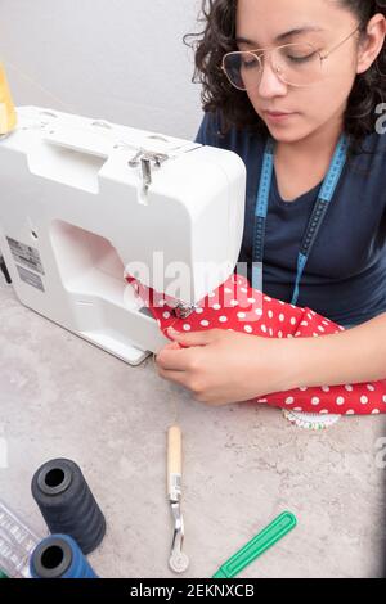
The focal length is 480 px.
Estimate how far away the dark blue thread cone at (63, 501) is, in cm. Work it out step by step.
Endpoints: (46, 461), (92, 552)
True size ≈ 10.6 cm
Size in the image = √((92 - 46)² + (552 - 461)²) = 102 px
Depth = focal length · true size / size in the image = 480 · 10.6 / 102 = 49.9 cm
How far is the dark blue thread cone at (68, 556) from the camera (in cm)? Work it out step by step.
Endpoints: (29, 575), (97, 574)
True size ≈ 6.0 cm
Size in the image = √((97 - 29)² + (575 - 574)²) = 68 px
Depth = focal length · true size / size in the image = 480 · 6.0 / 68 = 42.4 cm
